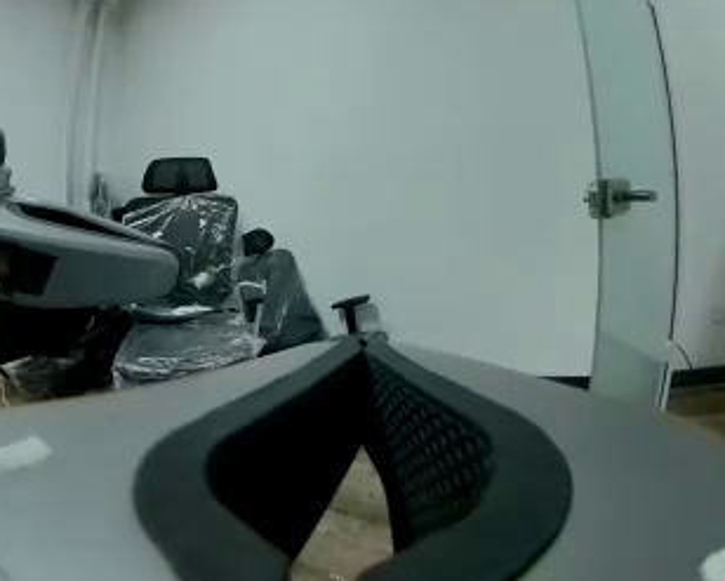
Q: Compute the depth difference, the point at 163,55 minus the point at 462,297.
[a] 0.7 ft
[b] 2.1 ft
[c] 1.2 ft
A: c
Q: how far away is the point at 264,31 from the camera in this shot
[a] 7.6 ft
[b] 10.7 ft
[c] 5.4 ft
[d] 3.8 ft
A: c
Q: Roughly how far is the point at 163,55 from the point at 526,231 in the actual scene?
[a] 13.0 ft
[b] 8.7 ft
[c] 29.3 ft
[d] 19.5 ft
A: b
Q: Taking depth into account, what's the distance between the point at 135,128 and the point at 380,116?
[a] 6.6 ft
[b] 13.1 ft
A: a
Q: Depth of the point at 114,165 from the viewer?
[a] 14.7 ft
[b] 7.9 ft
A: b
